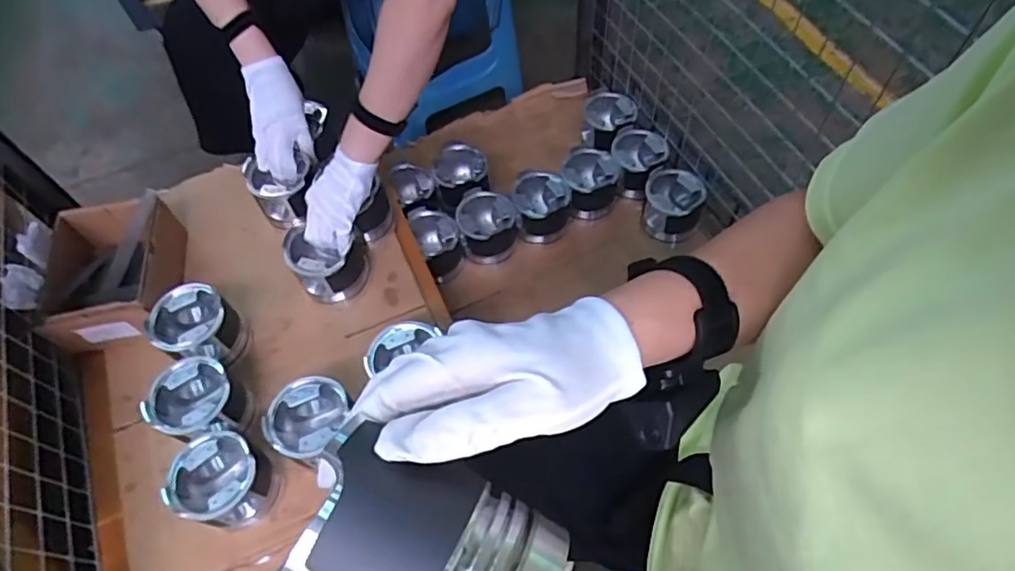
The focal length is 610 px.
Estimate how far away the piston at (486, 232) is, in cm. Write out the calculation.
Endpoints: (486, 190), (486, 264)
True span ≈ 12.5 cm
Span in pixels = 264 − 190 = 74 px
Distance = focal length × true span / span in pixels = 610 × 12.5 / 74 = 103.0 cm
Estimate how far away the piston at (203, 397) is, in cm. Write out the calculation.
Endpoints: (139, 402), (252, 402)
True span ≈ 14.2 cm
Span in pixels = 252 − 139 = 113 px
Distance = focal length × true span / span in pixels = 610 × 14.2 / 113 = 76.7 cm
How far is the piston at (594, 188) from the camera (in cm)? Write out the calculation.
Endpoints: (591, 148), (591, 220)
True span ≈ 12.3 cm
Span in pixels = 220 − 148 = 72 px
Distance = focal length × true span / span in pixels = 610 × 12.3 / 72 = 104.2 cm
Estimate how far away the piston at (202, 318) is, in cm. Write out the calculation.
Endpoints: (145, 328), (247, 328)
True span ≈ 13.7 cm
Span in pixels = 247 − 145 = 102 px
Distance = focal length × true span / span in pixels = 610 × 13.7 / 102 = 81.9 cm
